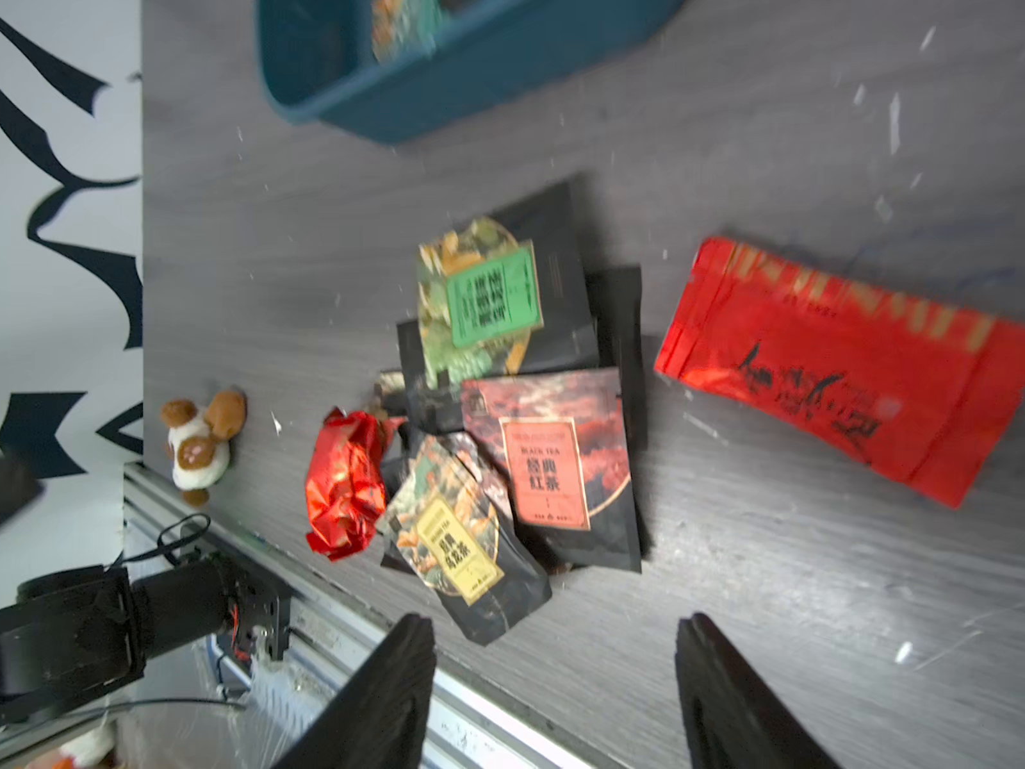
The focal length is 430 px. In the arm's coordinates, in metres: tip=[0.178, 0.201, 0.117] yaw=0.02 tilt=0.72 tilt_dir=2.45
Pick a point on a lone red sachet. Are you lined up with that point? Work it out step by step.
Lone red sachet: at (849, 372)
Where the gripper would land, going straight down: (708, 510)
Offset right in the picture ≈ 0.050 m
Offset up in the picture ≈ 0.054 m
Picture right, in the arm's axes = (cos(yaw), sin(yaw)) = (cos(0.02), sin(0.02)) = (1.000, 0.020)
Picture up, in the arm's axes = (-sin(yaw), cos(yaw)) = (-0.020, 1.000)
Move = offset right × picture right + offset up × picture up = 0.050 × (1.000, 0.020) + 0.054 × (-0.020, 1.000) = (0.049, 0.055) m
Goal = tip + move = (0.178, 0.201) + (0.049, 0.055) = (0.227, 0.256) m
Length of the move = √(0.049² + 0.055²) = 0.074 m
Lined up (within 0.02 m)? 0.074 ≥ 0.02, so no
